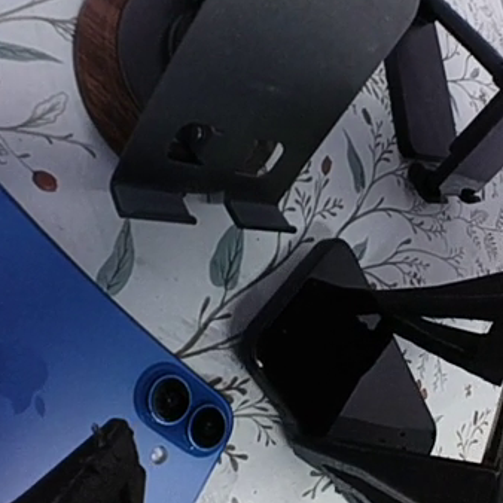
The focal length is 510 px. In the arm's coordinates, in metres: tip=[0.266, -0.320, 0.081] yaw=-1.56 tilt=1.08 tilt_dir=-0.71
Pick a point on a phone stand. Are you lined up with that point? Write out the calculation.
Phone stand: pixel (216, 78)
Where the gripper would land if it went straight down: (146, 410)
Offset right in the image ≈ -0.004 m
Offset up in the image ≈ 0.091 m
Image right, in the arm's axes = (cos(yaw), sin(yaw)) = (cos(-1.56), sin(-1.56)) = (0.011, -1.000)
Image up, in the arm's axes = (-sin(yaw), cos(yaw)) = (1.000, 0.011)
Move = offset right × image right + offset up × image up = -0.004 × (0.011, -1.000) + 0.091 × (1.000, 0.011) = (0.091, 0.005) m
Goal = tip + move = (0.266, -0.320) + (0.091, 0.005) = (0.357, -0.315) m
Distance to move = √(0.091² + 0.005²) = 0.091 m
Lined up (within 0.02 m)? 0.091 ≥ 0.02, so no
